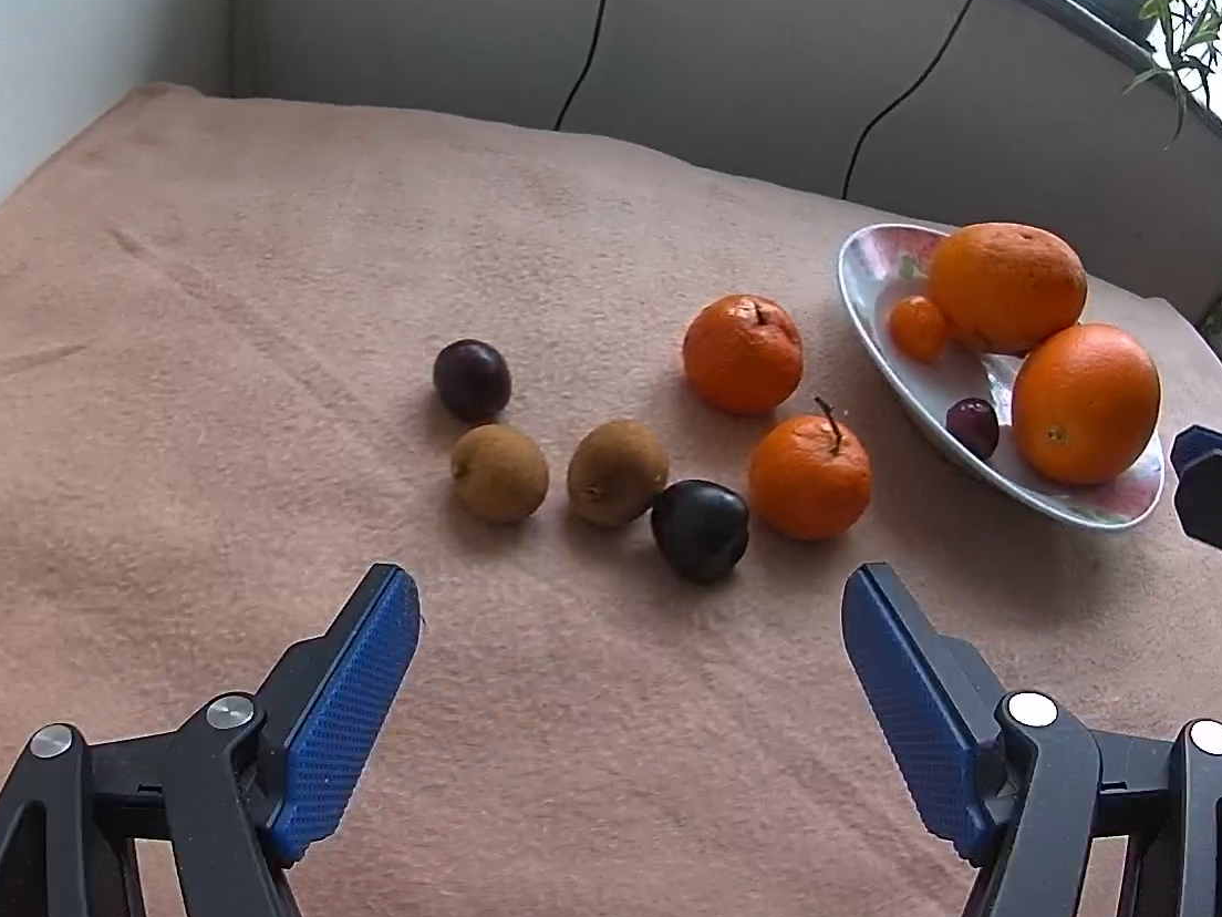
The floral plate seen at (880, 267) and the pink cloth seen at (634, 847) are 25 centimetres apart.
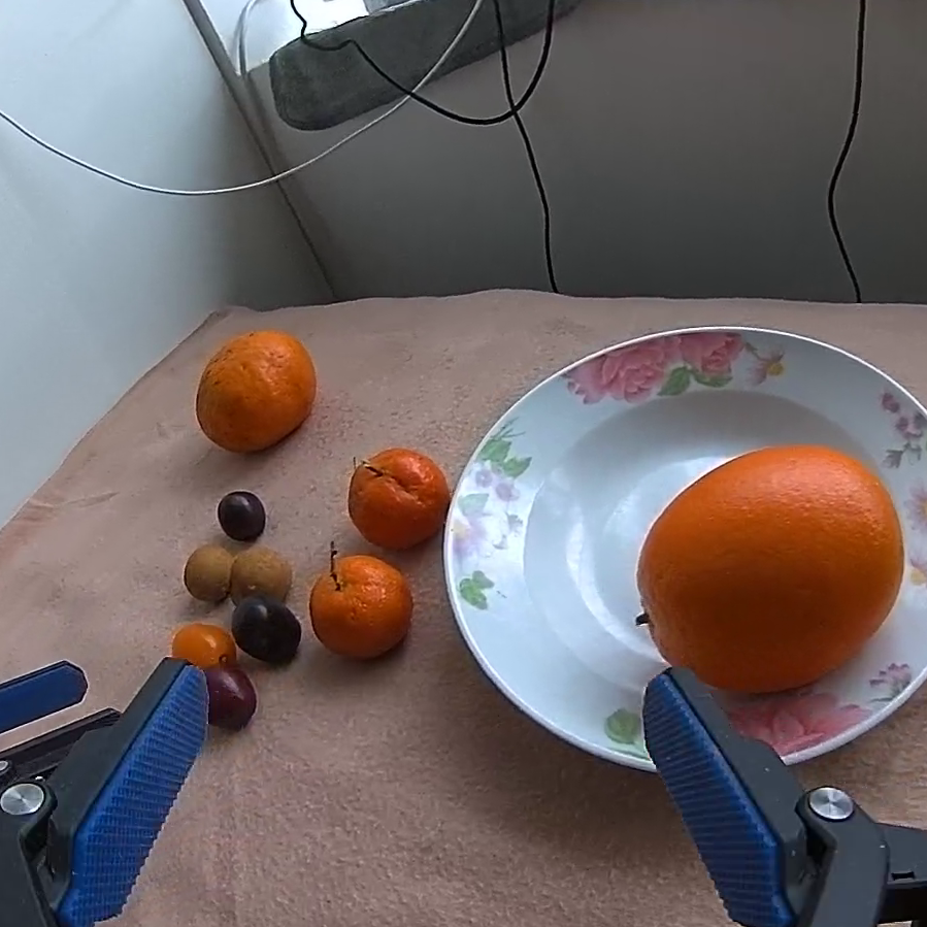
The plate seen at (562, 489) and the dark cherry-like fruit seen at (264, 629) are 12 centimetres apart.
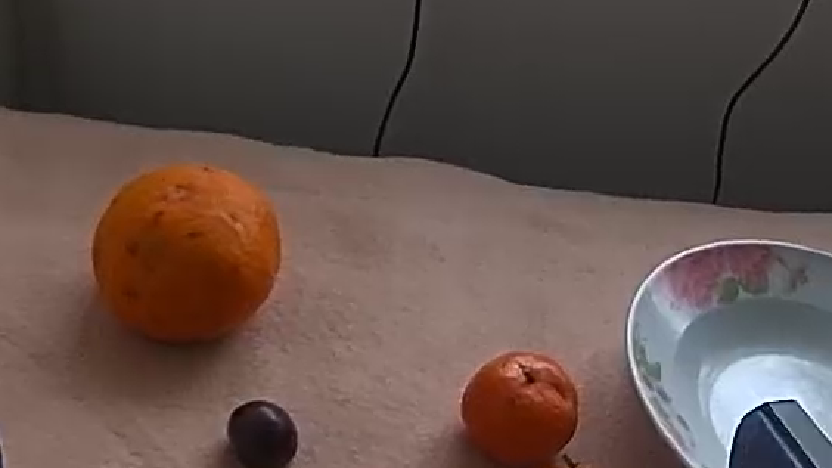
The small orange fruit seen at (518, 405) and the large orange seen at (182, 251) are 13 centimetres apart.
